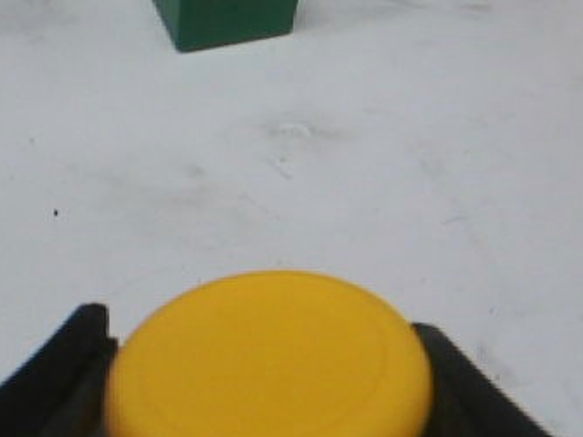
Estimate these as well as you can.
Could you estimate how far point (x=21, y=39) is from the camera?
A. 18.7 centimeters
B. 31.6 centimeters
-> B
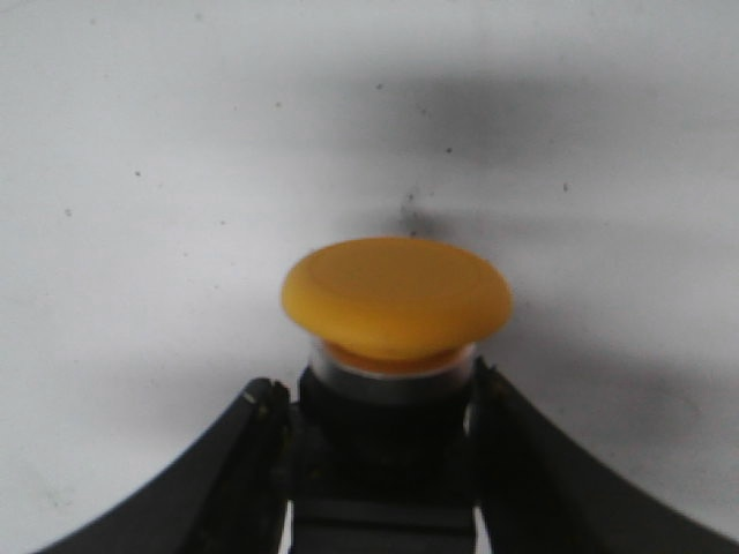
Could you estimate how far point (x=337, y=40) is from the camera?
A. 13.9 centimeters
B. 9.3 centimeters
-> A
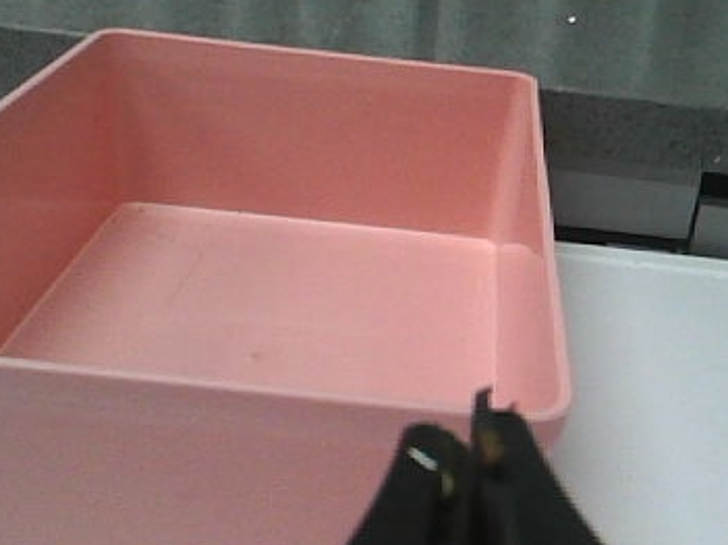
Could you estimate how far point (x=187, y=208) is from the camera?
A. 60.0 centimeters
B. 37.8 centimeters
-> A
